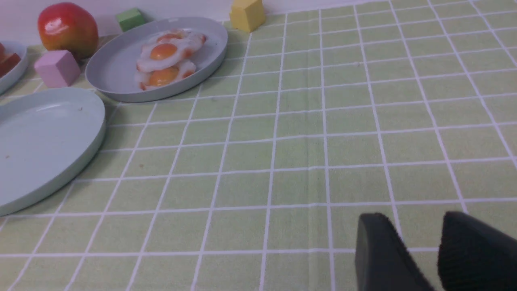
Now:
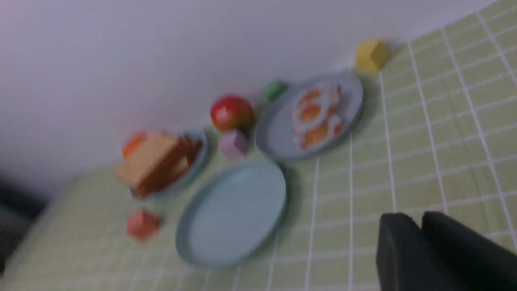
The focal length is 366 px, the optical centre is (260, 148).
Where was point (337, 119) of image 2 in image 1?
[190, 66]
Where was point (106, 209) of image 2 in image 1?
out of view
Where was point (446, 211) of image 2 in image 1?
[269, 177]
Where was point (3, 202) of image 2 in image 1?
out of view
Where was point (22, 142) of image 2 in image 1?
out of view
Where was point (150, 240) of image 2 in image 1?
out of view
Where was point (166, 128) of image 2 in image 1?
out of view
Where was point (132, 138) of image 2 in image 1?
out of view
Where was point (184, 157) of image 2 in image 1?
out of view
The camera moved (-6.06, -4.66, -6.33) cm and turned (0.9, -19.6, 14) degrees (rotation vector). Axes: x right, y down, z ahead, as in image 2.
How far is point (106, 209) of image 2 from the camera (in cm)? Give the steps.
Same point in image 1: out of view, so can't triangulate
Depth by eye ≈ 75.4 cm
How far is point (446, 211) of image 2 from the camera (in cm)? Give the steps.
Same point in image 1: (269, 177)
Lens distortion: small
With the camera's turn undone = (269, 177) rotated by (-0.9, 19.6, -14) degrees = (408, 166)
Shift in y = 166 − 211 = -45 px
Pixels from centre = 166 − 148 = 18 px
Depth = (focal length × move down − pixels from centre × move ahead) / shift = (366 × (-4.66) − 18 × (-6.33)) / (-45) = (-1705.56 − (-113.94)) / (-45) = -1591.62 / (-45) = 35.4 cm
